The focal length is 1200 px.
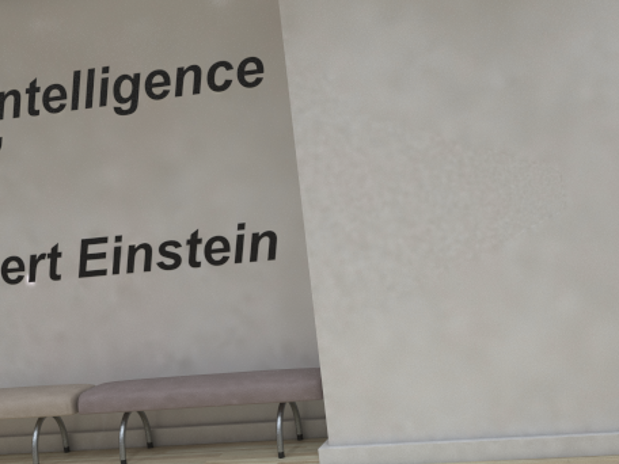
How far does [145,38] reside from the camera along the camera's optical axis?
8.86 meters

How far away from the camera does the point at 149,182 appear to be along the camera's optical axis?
29.4 ft

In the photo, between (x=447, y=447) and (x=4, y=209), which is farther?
(x=4, y=209)

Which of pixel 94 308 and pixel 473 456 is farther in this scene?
pixel 94 308

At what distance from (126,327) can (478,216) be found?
303cm

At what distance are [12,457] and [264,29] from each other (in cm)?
377

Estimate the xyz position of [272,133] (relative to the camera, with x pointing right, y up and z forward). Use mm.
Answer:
(-269, 710, 8678)

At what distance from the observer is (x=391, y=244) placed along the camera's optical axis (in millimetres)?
7654

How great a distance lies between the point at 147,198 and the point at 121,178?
252 millimetres

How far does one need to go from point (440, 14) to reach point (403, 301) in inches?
71.7

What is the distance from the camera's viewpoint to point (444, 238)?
7561mm

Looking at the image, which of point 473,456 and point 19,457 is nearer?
point 473,456

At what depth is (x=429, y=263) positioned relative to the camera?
299 inches

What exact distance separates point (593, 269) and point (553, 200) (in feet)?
1.61

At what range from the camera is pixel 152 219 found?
897cm

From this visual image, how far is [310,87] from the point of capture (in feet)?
25.3

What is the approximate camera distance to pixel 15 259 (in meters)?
9.29

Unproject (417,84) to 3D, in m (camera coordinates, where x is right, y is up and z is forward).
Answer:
(0.68, 0.92, 7.52)

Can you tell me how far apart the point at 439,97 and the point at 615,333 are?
181 centimetres

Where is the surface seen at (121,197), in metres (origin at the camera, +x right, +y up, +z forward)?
(-1.41, 0.26, 9.02)

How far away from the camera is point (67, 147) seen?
9101 mm
